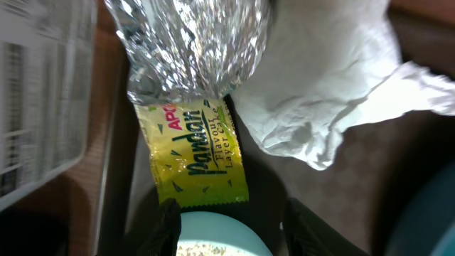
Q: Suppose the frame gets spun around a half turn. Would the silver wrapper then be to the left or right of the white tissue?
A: right
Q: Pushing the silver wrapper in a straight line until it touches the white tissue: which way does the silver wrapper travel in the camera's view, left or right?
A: right
